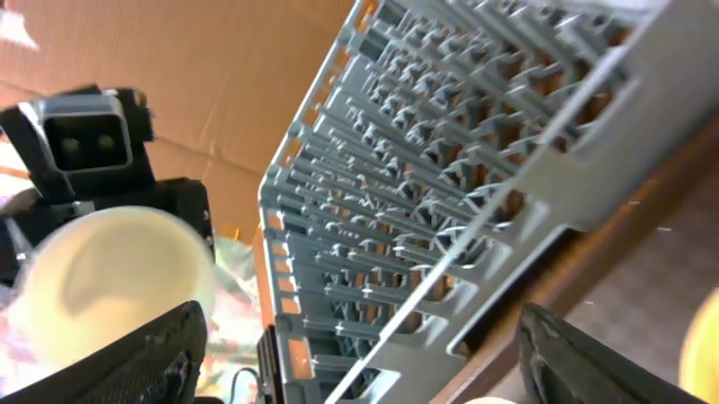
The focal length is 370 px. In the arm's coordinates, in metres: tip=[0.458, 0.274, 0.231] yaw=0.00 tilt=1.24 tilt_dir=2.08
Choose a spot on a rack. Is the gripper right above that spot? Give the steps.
Rack: at (483, 157)
Going straight down, the gripper lands at: (694, 384)
Error right in the image ≈ -0.048 m
Error up in the image ≈ 0.158 m
Image right, in the arm's axes = (cos(yaw), sin(yaw)) = (cos(0.00), sin(0.00)) = (1.000, 0.000)
Image up, in the arm's axes = (-sin(yaw), cos(yaw)) = (0.000, 1.000)
Move = error right × image right + error up × image up = -0.048 × (1.000, 0.000) + 0.158 × (0.000, 1.000) = (-0.048, 0.158) m
Target = tip + move = (0.458, 0.274) + (-0.048, 0.158) = (0.410, 0.432) m
Length of the move = √((-0.048)² + 0.158²) = 0.165 m
Lined up (within 0.02 m)? 0.165 ≥ 0.02, so no
